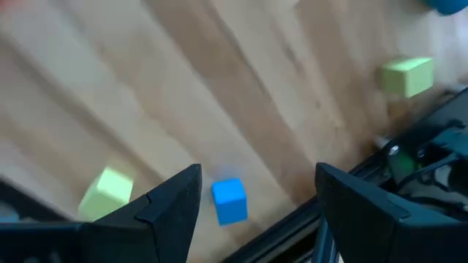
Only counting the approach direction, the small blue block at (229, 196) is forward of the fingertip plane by 10 centimeters.
